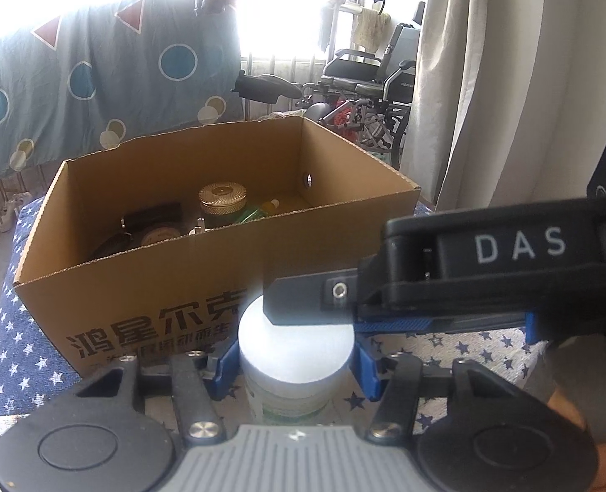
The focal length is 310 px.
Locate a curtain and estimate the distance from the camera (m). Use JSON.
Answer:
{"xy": [480, 89], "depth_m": 0.849}

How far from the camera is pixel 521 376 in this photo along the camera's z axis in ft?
0.744

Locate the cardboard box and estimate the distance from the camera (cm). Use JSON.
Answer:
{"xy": [161, 284], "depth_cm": 17.7}

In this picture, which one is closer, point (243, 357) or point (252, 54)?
point (243, 357)

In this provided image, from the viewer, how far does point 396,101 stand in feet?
4.398

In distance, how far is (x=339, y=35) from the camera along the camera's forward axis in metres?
1.777

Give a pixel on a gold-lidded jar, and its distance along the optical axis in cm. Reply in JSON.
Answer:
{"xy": [223, 199], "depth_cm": 33.1}

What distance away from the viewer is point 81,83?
1.147 meters

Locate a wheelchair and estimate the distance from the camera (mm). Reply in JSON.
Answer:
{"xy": [372, 93], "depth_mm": 1289}

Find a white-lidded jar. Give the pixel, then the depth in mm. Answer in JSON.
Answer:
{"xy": [295, 356], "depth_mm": 112}

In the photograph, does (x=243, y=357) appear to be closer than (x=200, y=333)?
Yes

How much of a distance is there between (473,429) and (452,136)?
4.008 feet

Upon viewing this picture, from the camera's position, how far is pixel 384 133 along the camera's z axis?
4.628 feet

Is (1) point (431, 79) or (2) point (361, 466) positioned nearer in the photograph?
(2) point (361, 466)

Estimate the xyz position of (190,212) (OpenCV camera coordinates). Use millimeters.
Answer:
(-143, -44, 376)

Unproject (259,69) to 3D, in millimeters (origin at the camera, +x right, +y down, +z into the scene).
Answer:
(-265, -1129, 1724)

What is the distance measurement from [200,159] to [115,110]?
58.11 inches

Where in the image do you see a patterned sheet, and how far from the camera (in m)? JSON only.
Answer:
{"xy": [86, 76], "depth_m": 1.142}

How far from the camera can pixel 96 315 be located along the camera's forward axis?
16.3cm

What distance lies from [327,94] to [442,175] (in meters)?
0.799

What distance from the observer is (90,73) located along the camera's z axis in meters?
1.148

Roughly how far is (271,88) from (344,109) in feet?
1.167

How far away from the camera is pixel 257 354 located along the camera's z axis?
113mm
